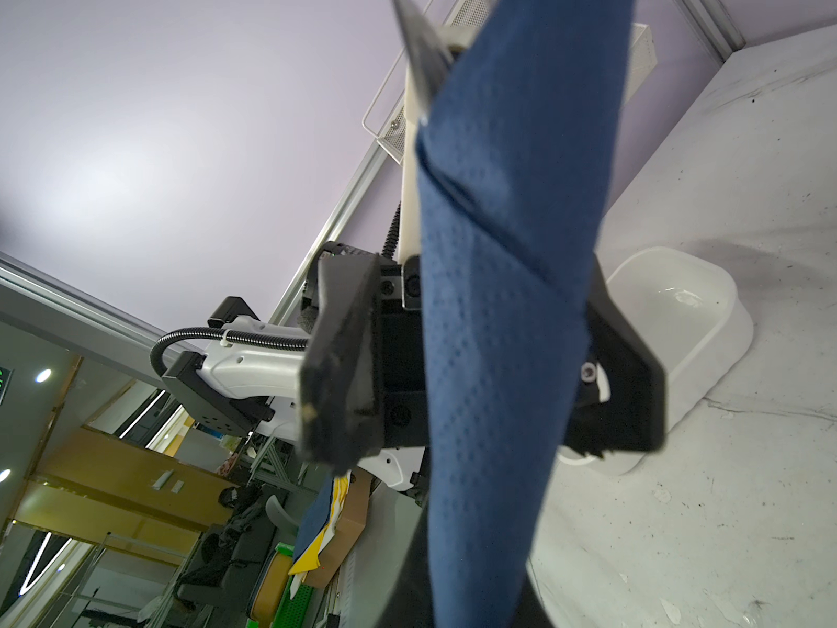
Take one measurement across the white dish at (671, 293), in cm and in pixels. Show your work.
Real size ≈ 15.5 cm
Opposite edges: (655, 247), (713, 385)
Apparent size = √((713 − 655)² + (385 − 247)²) = 150 px
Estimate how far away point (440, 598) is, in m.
0.057
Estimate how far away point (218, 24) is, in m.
0.515
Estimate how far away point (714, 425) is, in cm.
33.3
